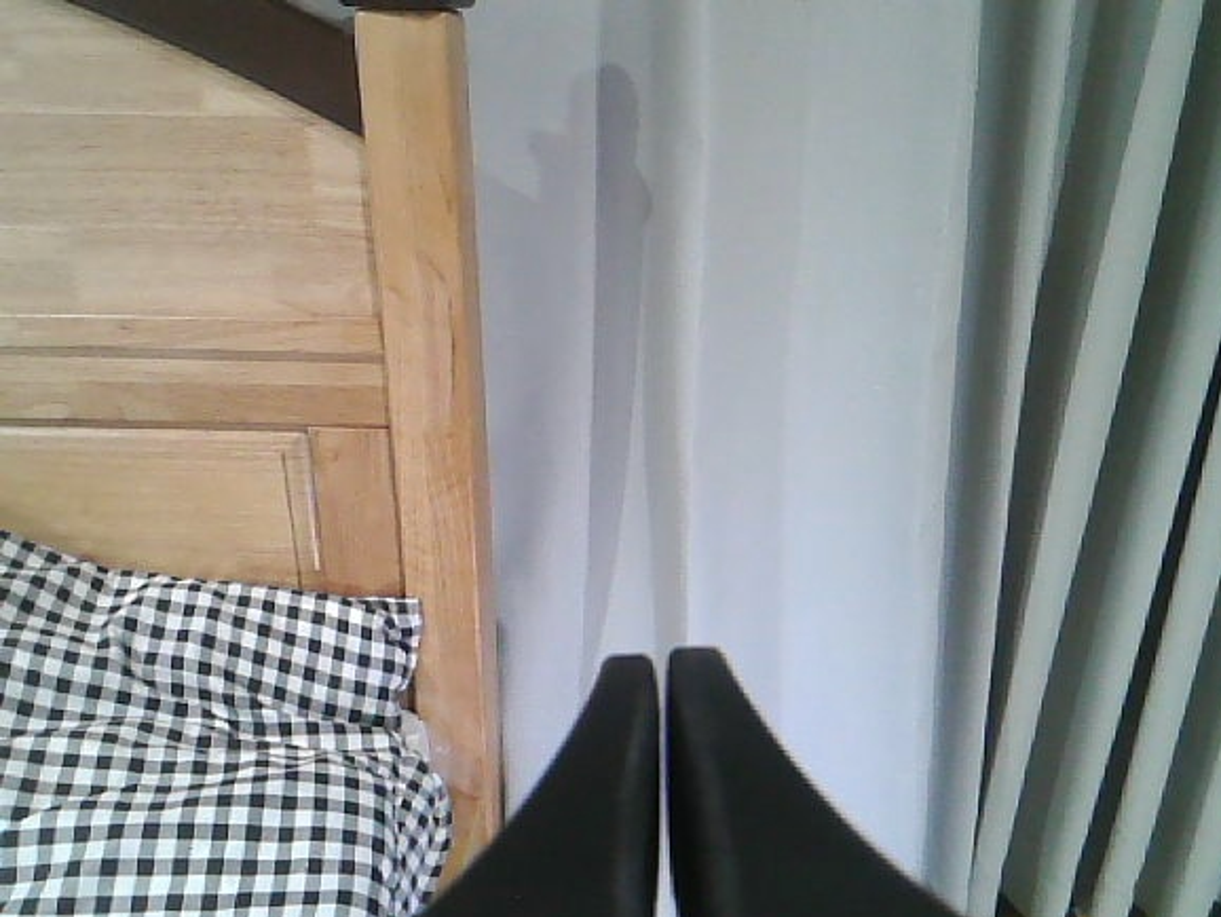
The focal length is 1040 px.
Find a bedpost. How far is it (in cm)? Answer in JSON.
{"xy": [410, 53], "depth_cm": 69.5}
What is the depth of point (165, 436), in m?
0.81
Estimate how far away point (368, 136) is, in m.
0.72
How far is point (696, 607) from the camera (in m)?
0.90
